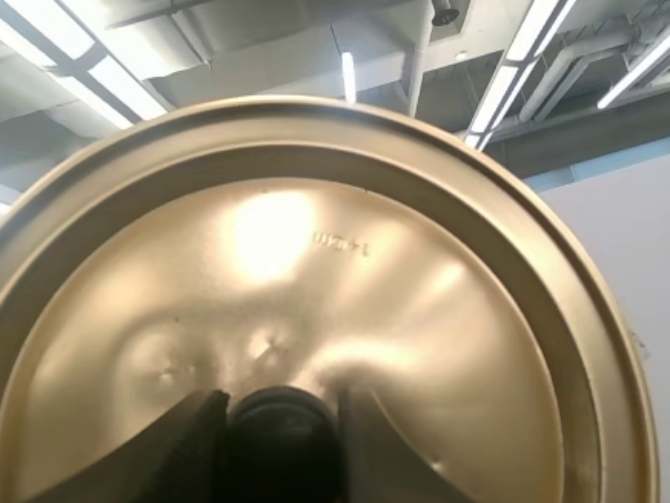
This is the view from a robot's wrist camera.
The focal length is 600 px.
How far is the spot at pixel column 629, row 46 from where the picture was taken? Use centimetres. Its depth is about 459.2 centimetres.
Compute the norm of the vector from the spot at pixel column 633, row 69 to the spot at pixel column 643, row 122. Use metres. ~1.067 metres
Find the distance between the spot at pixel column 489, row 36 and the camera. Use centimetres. 433.8 centimetres.
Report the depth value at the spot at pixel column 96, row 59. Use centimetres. 212.4 centimetres.
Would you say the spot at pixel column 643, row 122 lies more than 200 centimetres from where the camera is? yes
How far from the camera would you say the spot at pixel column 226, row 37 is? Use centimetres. I'd estimate 256.3 centimetres.
